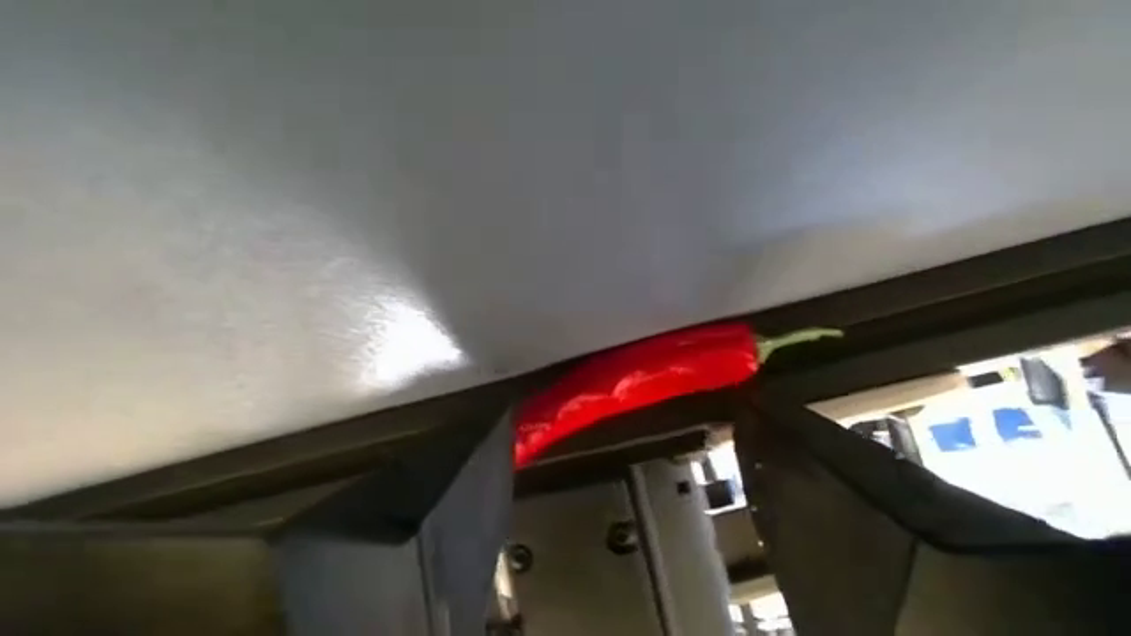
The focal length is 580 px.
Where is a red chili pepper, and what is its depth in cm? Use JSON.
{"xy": [700, 359], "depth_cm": 10.2}
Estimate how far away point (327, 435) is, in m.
0.117
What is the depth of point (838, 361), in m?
0.107
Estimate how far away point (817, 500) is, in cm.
7.6
